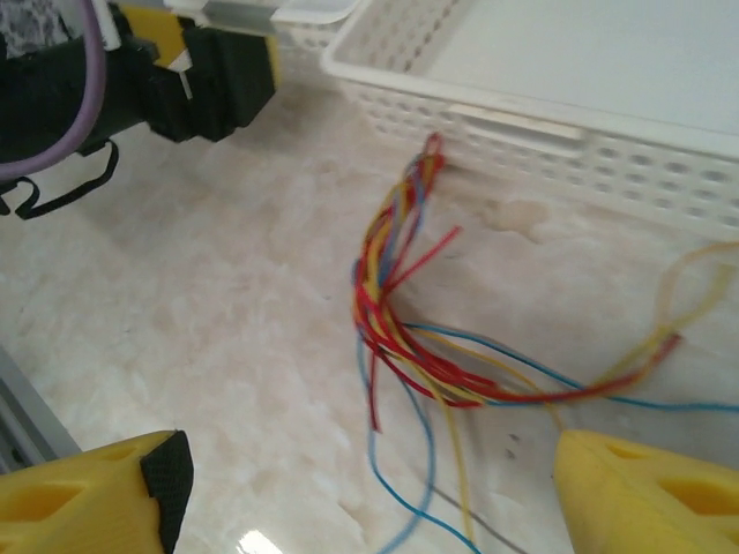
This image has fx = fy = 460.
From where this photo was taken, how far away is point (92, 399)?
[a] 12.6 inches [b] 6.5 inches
[a]
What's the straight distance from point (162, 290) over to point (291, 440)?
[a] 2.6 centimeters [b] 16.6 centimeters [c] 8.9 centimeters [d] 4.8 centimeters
[b]
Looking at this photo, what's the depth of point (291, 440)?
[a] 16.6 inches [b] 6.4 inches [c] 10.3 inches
[c]
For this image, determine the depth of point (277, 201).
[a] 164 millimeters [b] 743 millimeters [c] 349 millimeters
[c]
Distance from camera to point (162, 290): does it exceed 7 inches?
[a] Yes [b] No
[a]
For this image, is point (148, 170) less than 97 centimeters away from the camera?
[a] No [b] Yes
[b]
